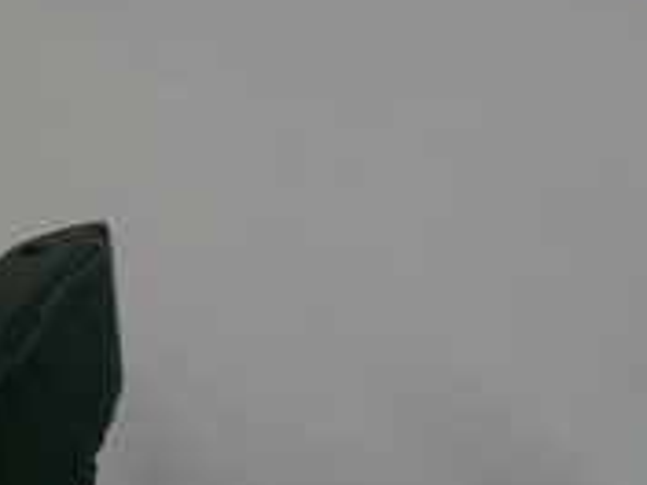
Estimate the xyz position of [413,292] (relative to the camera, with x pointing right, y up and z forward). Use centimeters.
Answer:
(2.3, -1.2, 19.9)

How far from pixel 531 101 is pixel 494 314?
0.108 metres

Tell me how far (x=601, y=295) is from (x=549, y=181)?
0.153 feet

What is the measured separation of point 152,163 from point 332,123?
0.059 m

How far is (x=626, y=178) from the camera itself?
10.14 inches

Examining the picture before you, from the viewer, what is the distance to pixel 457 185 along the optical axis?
0.234m

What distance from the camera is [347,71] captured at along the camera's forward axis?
0.264 meters

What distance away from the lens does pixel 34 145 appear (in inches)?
8.10

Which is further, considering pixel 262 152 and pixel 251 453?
pixel 262 152

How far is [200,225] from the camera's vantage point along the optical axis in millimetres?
199

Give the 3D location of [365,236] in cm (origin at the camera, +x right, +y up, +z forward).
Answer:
(1.1, 0.2, 21.0)

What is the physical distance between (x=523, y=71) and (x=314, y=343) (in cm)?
15.9

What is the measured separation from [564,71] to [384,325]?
0.158 meters

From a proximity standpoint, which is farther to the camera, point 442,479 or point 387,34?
point 387,34

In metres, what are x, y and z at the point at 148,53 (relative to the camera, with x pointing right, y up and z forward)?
(-0.053, 0.058, 0.245)

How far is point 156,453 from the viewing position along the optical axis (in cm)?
15.4

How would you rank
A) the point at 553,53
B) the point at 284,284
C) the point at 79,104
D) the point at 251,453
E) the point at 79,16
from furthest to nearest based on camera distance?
the point at 553,53, the point at 79,16, the point at 79,104, the point at 284,284, the point at 251,453

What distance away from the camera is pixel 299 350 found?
179 mm

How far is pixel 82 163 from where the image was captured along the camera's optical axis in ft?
0.672

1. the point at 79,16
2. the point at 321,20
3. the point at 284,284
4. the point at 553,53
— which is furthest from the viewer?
the point at 553,53

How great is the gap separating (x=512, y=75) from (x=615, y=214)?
0.239 feet

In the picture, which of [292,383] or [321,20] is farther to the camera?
[321,20]

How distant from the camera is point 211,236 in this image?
19.7 cm
